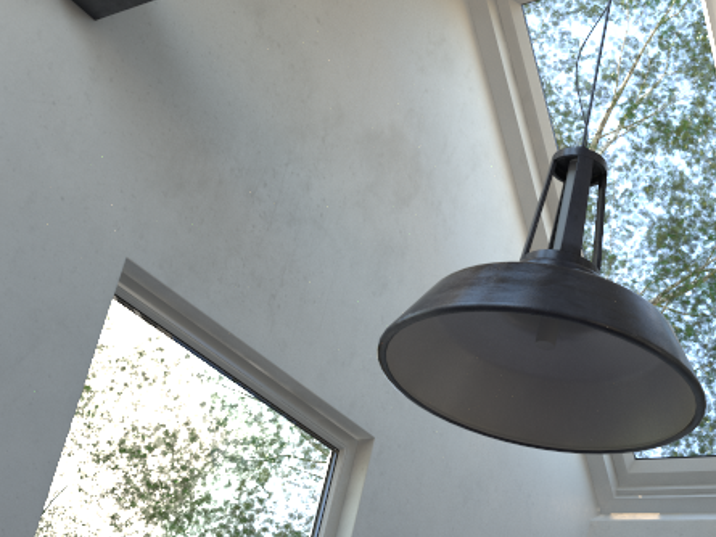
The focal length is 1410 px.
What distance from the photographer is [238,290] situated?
11.4 ft

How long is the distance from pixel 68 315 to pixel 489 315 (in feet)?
4.50

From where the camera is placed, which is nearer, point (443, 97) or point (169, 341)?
point (169, 341)

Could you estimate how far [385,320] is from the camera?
3.93 metres

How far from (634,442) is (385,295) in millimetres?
2028

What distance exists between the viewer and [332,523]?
12.2 ft

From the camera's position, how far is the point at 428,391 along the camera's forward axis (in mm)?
1983

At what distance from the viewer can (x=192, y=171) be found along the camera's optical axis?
3399 millimetres

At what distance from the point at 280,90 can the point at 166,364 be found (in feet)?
2.68

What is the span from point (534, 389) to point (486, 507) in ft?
7.45

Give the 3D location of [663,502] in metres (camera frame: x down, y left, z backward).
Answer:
(0.77, -1.00, -4.60)

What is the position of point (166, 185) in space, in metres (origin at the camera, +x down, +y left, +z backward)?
(-0.19, 0.45, -3.32)

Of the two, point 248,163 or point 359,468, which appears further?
point 359,468

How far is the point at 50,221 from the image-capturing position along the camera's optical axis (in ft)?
9.95

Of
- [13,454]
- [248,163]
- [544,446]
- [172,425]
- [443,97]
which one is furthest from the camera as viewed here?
[443,97]

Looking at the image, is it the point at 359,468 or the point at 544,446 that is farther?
the point at 359,468

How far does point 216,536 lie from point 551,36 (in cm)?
198

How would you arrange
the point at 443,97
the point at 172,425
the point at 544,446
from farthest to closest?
the point at 443,97
the point at 172,425
the point at 544,446

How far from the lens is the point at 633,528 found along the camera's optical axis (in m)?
4.58

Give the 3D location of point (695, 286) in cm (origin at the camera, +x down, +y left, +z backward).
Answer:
(6, -105, -442)

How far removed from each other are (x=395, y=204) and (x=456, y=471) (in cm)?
80

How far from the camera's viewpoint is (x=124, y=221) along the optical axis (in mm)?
3203

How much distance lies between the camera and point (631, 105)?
4.37 metres
